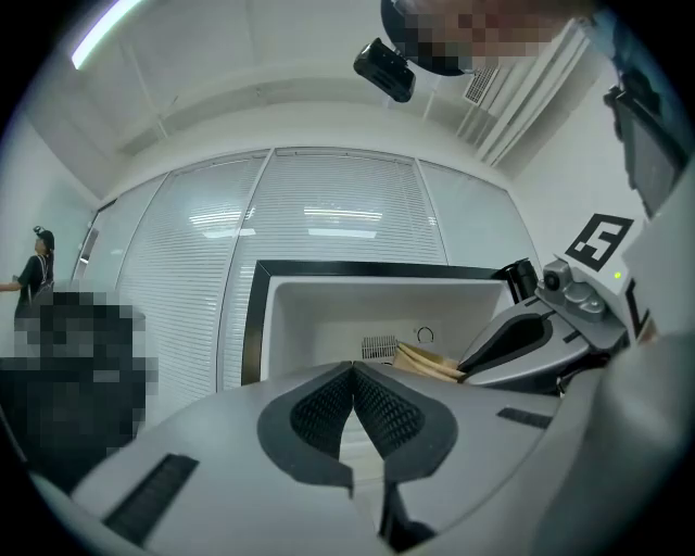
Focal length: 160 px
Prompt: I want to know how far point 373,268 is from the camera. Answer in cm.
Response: 19.6 cm.

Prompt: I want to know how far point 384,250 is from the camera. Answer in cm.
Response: 77.5 cm.

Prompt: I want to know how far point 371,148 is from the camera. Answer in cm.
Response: 103.8 cm.

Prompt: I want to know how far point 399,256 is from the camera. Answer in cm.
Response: 77.1 cm.

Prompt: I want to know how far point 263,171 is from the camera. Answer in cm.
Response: 88.8 cm.

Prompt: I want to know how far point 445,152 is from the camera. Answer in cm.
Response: 117.7 cm.

